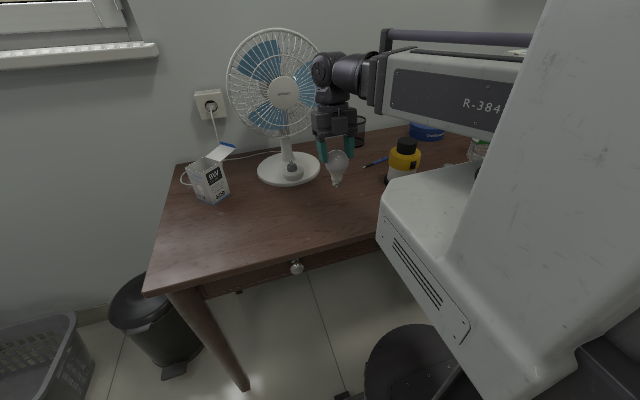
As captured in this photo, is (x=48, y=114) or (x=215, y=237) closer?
(x=215, y=237)

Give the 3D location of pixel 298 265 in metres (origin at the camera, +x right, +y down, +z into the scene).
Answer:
(-0.052, 0.159, 0.619)

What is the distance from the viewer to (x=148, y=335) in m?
0.908

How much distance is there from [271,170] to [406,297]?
3.175 feet

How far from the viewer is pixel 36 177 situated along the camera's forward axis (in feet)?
2.701

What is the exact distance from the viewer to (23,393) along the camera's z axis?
102.7 cm

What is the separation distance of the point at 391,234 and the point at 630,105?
25.6 cm

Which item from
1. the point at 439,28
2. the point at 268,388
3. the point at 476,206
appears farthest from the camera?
the point at 268,388

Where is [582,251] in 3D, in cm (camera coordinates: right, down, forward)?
(15.4, 3.0, 14.9)

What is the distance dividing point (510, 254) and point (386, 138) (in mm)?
884

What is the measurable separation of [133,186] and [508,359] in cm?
112.2

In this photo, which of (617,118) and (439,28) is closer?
(617,118)

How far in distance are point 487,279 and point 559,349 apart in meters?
0.060

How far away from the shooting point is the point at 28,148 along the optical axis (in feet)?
2.535

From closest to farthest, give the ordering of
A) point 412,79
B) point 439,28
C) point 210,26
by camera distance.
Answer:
point 412,79 → point 210,26 → point 439,28

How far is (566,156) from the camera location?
0.481ft

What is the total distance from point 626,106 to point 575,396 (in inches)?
8.73

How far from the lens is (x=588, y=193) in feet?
0.461

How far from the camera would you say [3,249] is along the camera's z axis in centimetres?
92.2

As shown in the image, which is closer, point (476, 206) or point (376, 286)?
point (476, 206)

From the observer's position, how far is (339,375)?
103.8 centimetres

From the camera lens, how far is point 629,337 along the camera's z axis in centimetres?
18.4

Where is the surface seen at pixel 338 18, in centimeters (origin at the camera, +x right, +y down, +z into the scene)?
(6.0, -58.6, 82.3)
